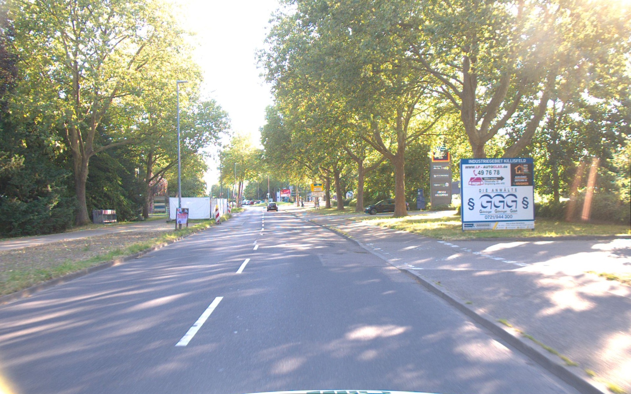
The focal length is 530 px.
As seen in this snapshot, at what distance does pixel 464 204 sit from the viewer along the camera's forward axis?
2182 cm

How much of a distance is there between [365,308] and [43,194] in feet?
94.5

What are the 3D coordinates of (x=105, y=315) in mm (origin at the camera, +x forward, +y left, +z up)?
(7736, 3144, -1684)

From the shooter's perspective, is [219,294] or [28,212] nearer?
[219,294]

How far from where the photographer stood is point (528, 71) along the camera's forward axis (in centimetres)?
1965

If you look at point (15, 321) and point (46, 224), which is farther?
point (46, 224)

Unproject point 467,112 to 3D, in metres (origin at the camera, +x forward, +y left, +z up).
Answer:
(26.69, -7.40, 3.89)

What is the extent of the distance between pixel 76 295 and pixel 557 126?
3126 cm

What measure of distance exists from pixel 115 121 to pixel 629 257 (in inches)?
1671

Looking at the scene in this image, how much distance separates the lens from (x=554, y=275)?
9.99 metres

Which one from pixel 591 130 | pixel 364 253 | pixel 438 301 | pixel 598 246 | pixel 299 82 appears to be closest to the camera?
pixel 438 301

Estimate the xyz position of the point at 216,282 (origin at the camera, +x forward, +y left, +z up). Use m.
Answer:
(10.39, 2.04, -1.65)

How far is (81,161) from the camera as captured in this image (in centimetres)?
3849

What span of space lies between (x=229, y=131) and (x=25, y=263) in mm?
45040

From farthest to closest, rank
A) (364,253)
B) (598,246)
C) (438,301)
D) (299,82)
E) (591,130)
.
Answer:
(299,82), (591,130), (364,253), (598,246), (438,301)

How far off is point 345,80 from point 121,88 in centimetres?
1836

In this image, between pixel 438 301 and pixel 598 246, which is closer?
pixel 438 301

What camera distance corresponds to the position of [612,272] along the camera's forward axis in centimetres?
1043

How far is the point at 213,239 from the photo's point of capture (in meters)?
25.0

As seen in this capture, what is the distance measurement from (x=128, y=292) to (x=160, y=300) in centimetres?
141

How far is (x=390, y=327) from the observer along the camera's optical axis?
6.68 meters

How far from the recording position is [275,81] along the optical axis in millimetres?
37922

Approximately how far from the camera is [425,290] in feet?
31.4
